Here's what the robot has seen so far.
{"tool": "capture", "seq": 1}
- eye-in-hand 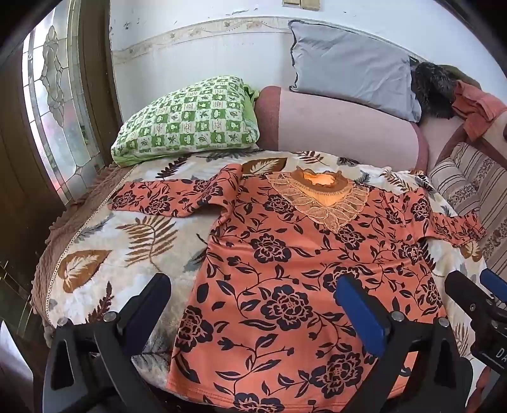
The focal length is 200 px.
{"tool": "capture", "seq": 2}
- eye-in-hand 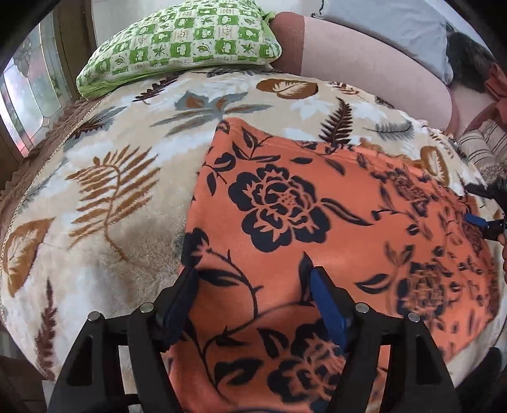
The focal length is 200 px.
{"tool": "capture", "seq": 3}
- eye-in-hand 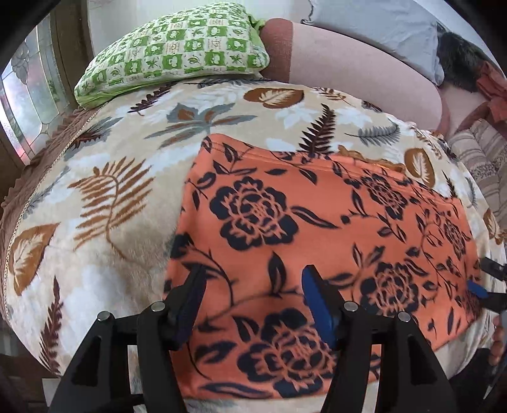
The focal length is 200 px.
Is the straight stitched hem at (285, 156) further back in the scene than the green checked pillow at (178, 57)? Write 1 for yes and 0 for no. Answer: 0
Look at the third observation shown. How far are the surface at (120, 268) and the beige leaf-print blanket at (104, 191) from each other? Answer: Roughly 12.1 centimetres.
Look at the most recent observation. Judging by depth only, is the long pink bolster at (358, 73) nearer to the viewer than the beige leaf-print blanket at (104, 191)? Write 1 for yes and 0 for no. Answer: 0
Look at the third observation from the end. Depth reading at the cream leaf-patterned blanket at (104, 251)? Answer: Roughly 32.6 centimetres.
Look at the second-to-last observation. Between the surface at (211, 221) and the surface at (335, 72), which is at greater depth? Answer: Looks like the surface at (335, 72).
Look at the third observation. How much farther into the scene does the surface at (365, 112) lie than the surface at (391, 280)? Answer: About 25.1 centimetres.
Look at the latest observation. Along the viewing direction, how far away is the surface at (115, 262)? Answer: Close to 14.3 centimetres.
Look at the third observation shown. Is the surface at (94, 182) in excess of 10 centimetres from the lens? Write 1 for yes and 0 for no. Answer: 1
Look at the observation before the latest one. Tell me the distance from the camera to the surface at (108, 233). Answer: I'd say 13.6 centimetres.
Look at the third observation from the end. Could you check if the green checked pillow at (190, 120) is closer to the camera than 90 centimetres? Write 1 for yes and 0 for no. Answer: 1
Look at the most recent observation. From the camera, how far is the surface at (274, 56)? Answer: Looks like 41.8 centimetres.
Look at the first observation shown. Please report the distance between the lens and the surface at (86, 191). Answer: Looks like 47.7 centimetres.
